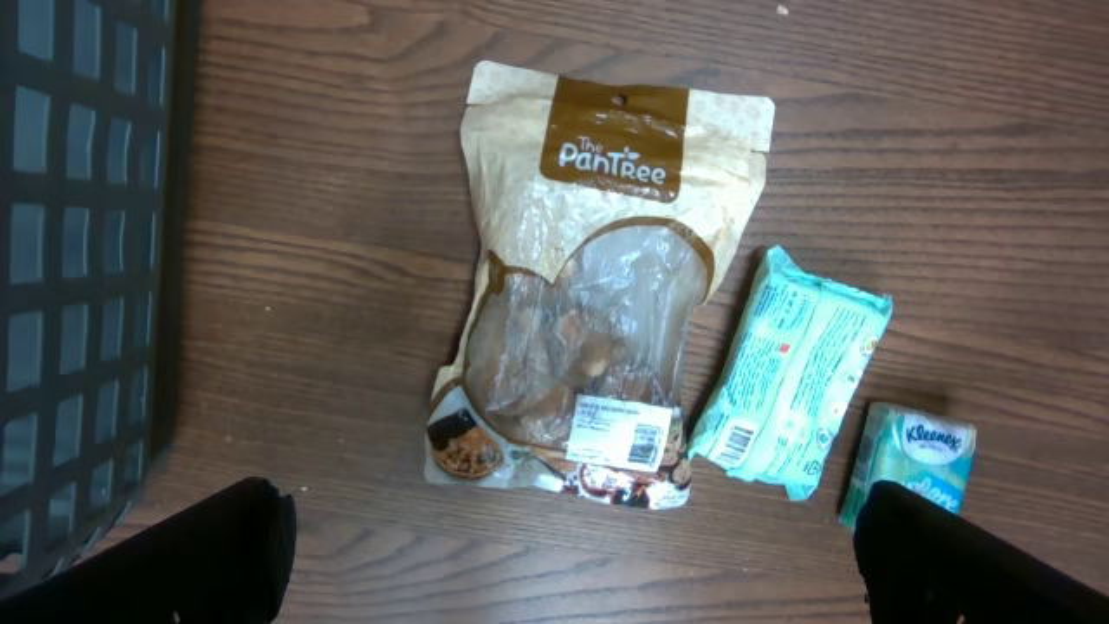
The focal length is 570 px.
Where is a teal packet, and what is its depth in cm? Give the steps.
Pixel: (815, 321)
Endpoints: (743, 479), (830, 279)
Apparent size = sqrt((830 - 743)^2 + (479 - 279)^2) = 218 px
Actual size ≈ 11.8 cm
Depth = focal length * actual size / apparent size = 570 * 11.8 / 218 = 30.9 cm
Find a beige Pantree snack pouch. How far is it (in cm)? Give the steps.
Pixel: (617, 170)
Endpoints: (569, 491), (621, 87)
Apparent size = sqrt((621 - 569)^2 + (491 - 87)^2) = 407 px
Actual size ≈ 21.6 cm
Depth = focal length * actual size / apparent size = 570 * 21.6 / 407 = 30.3 cm
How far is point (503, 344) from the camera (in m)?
0.286
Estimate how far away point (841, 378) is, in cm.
30.0
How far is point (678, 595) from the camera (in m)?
0.341
